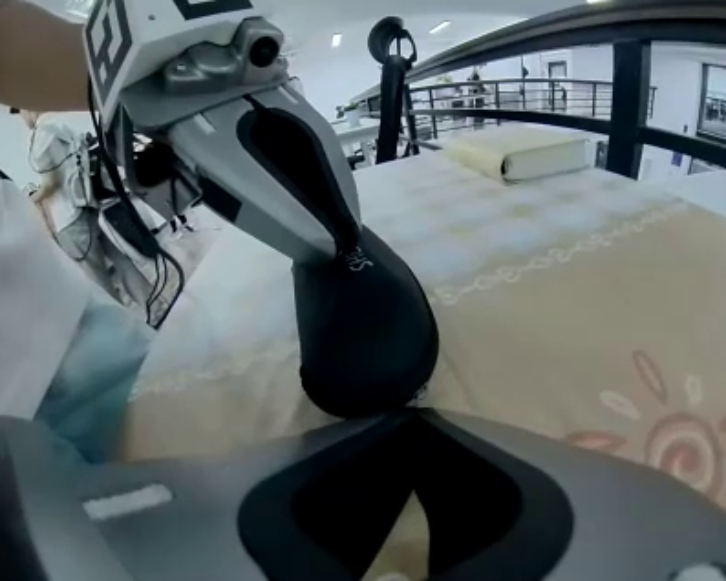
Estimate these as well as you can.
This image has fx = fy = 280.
How far does point <476, 342> lie from the point of view of this shot? Answer: 5.7 inches
How far apart, point to point, are point <637, 373> and point <306, 296>? Answer: 7.0 inches
Say which is nearer to the lens: point <487, 223> or the case at <368, 337>. Answer: the case at <368, 337>
Give me the depth of point <306, 296>. Answer: 5.9 inches
Is point <247, 282> in excess of 27 inches from the lens? Yes or no? Answer: no
I need to know which of point <637, 373> and point <436, 33> is farther from the camera. Answer: point <436, 33>
